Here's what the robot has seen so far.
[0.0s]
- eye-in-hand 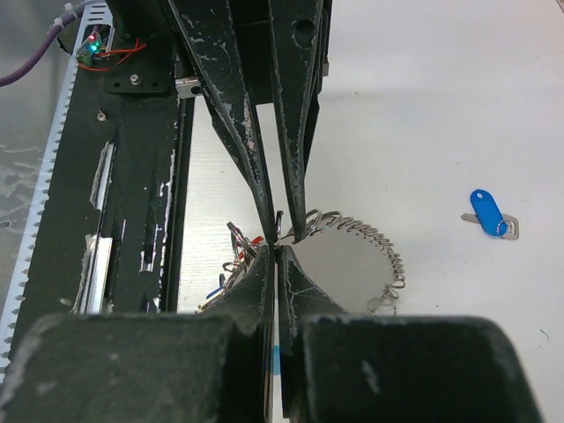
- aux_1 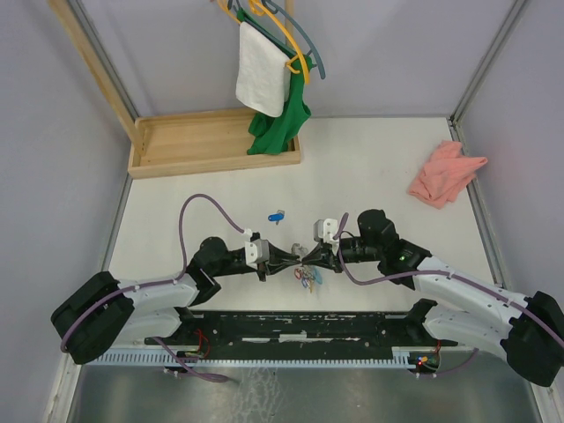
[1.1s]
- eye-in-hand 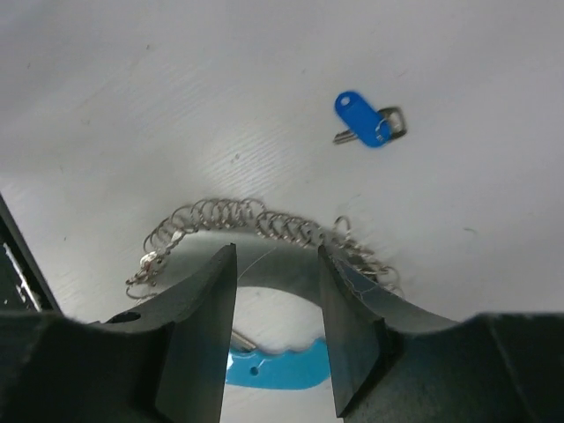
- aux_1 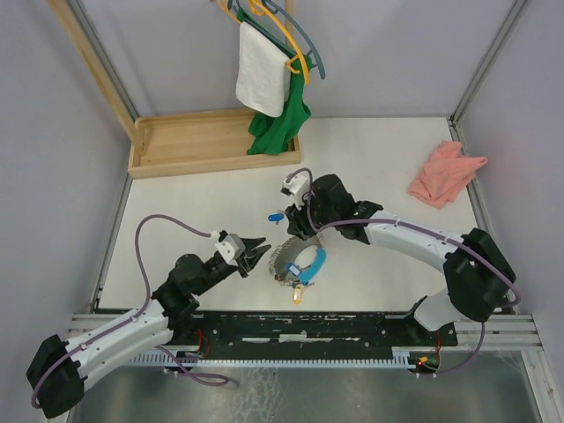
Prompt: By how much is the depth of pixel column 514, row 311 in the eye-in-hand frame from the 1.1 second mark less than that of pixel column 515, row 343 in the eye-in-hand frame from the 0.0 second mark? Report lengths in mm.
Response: 45mm

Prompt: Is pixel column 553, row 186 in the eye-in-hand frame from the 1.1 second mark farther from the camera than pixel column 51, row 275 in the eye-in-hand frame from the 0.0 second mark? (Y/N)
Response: N

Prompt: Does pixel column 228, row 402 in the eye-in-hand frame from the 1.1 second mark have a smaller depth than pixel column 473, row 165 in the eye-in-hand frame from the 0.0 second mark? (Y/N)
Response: Y

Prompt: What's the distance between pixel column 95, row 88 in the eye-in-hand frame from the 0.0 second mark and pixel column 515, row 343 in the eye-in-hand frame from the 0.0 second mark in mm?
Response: about 466mm

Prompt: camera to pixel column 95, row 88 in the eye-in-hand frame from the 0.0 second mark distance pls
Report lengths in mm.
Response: about 362mm

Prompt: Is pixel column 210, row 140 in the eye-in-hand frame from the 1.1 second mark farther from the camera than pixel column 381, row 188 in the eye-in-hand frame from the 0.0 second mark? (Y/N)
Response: N

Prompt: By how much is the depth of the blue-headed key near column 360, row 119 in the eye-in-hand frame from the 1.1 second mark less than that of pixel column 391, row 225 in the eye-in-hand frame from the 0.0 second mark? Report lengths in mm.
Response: 69mm

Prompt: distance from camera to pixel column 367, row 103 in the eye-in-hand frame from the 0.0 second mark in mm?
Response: about 368mm

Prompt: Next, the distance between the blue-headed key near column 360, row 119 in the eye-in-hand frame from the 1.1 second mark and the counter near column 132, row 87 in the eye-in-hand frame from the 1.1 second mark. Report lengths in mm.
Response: about 182mm

